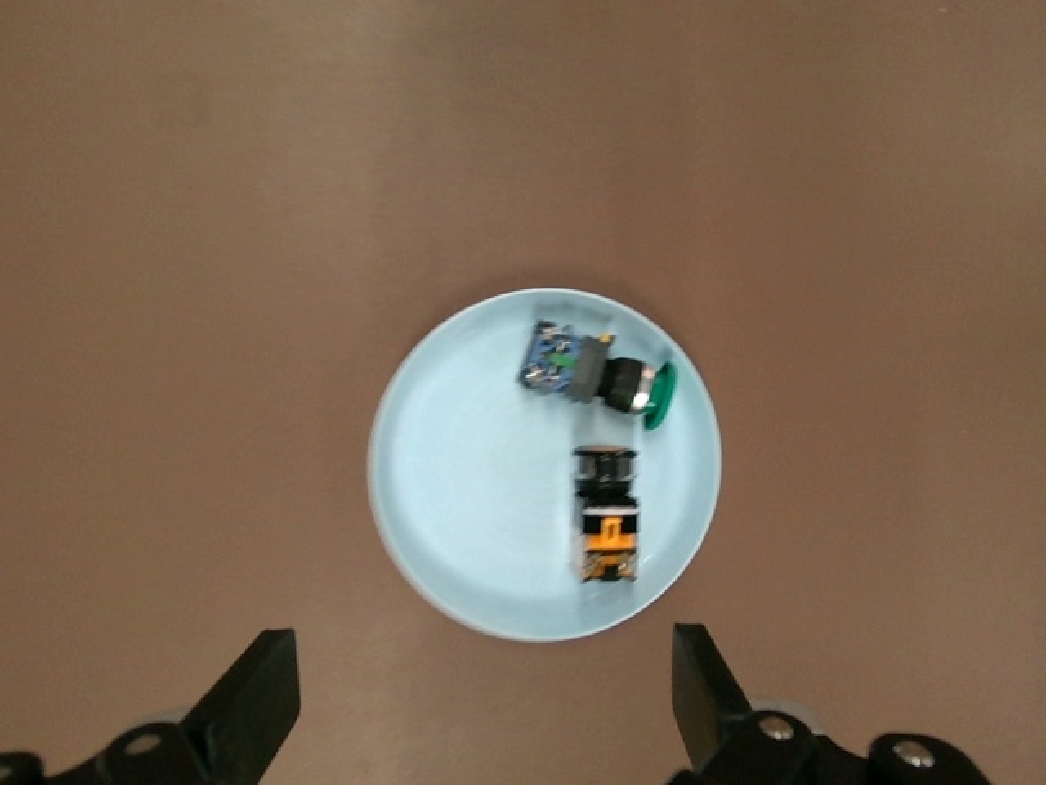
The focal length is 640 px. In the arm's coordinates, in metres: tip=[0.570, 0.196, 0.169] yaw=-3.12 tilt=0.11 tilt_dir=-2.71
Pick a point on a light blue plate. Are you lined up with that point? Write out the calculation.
Light blue plate: at (469, 462)
Spot straight below the gripper: (477, 501)
Gap right in the picture ≈ -0.004 m
Gap up in the picture ≈ 0.022 m
Picture right, in the arm's axes = (cos(yaw), sin(yaw)) = (cos(-3.12), sin(-3.12)) = (-1.000, -0.022)
Picture up, in the arm's axes = (-sin(yaw), cos(yaw)) = (0.022, -1.000)
Move = gap right × picture right + gap up × picture up = -0.004 × (-1.000, -0.022) + 0.022 × (0.022, -1.000) = (0.004, -0.022) m
Goal = tip + move = (0.570, 0.196) + (0.004, -0.022) = (0.574, 0.174) m
Distance to move = √(0.004² + (-0.022)²) = 0.022 m
Lined up (within 0.02 m)? 0.022 ≥ 0.02, so no
